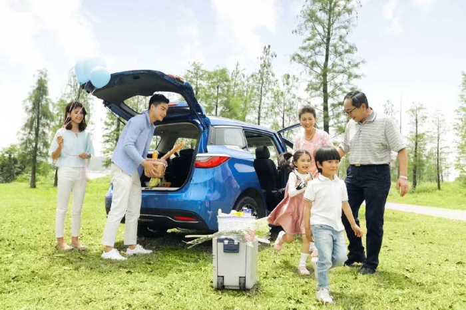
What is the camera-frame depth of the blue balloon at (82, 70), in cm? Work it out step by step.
Edge pixels: (80, 59), (82, 84)
Actual span across the view ≈ 31.1 cm
Apparent span = √((82 − 80)² + (84 − 59)²) = 25 px
Focal length ≈ 380 px
Distance = focal length × actual span / apparent span = 380 × 31.1 / 25 = 472.7 cm
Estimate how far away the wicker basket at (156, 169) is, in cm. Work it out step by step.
Edge pixels: (143, 166), (166, 166)
Actual span across the view ≈ 26.4 cm
Apparent span = 166 − 143 = 23 px
Distance = focal length × actual span / apparent span = 380 × 26.4 / 23 = 436.2 cm
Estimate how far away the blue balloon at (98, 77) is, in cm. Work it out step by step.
Edge pixels: (99, 66), (99, 88)
Actual span across the view ≈ 25.9 cm
Apparent span = 88 − 66 = 22 px
Distance = focal length × actual span / apparent span = 380 × 25.9 / 22 = 447.4 cm
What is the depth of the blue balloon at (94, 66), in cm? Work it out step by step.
Edge pixels: (90, 57), (90, 79)
Actual span across the view ≈ 27.4 cm
Apparent span = 79 − 57 = 22 px
Distance = focal length × actual span / apparent span = 380 × 27.4 / 22 = 473.3 cm
